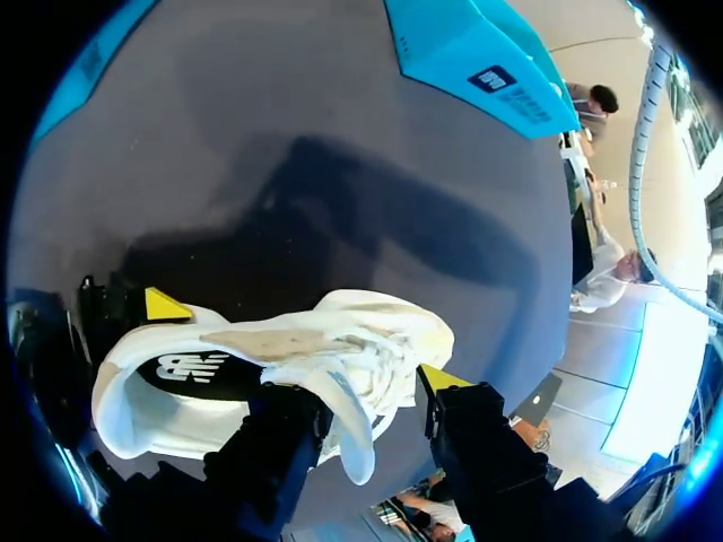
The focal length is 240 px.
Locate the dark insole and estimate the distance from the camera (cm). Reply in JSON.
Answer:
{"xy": [198, 374], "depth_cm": 12.3}

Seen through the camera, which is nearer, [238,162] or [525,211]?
[238,162]

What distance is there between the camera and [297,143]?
178 mm

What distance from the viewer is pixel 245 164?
15.9 centimetres

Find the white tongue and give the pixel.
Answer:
[345,412]

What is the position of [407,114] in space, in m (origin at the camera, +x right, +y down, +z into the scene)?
(0.035, -0.191, 0.230)

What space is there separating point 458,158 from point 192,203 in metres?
0.303

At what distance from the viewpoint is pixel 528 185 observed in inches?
15.06

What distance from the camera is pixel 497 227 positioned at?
0.328 metres

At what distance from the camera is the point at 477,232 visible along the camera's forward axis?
0.988 feet

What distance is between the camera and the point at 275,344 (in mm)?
118

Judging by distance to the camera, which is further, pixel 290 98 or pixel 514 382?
pixel 514 382

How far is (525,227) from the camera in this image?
1.247ft

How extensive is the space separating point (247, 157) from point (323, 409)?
0.626 ft

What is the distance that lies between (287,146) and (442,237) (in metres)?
0.193

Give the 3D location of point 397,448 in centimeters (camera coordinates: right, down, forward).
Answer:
(2.8, 23.9, 27.0)

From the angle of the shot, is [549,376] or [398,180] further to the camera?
[549,376]

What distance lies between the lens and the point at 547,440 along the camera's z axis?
3.481ft

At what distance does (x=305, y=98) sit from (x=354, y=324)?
21.0 centimetres
